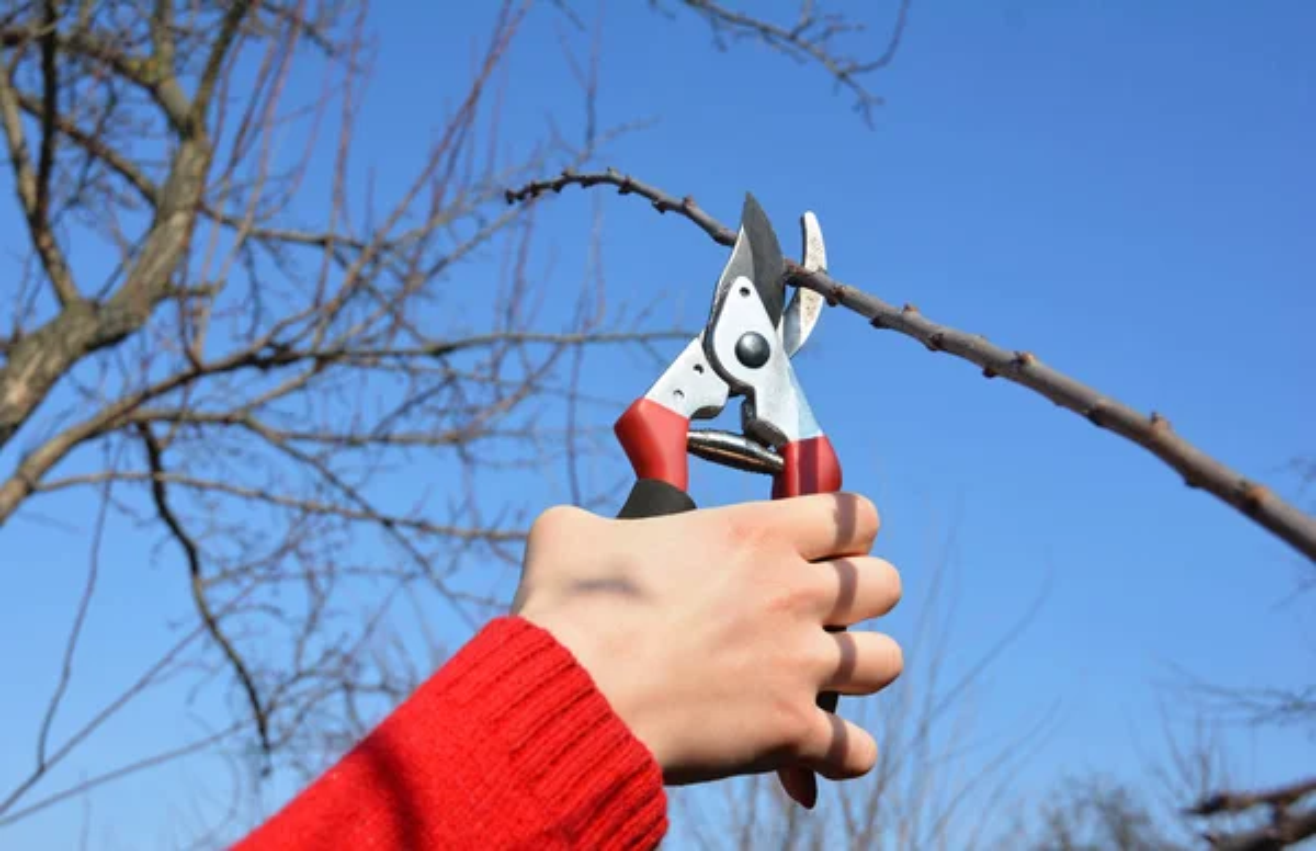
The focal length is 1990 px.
1. is the red handle at x=808, y=479 over 10 mm wide
Answer yes or no.
Yes.
2. gripper aperture needed for the pruning shears? Measure in mm.
59
3. Which of the pruning shears and the curved blade at x=803, y=297 is the physically bigger object?
pruning shears
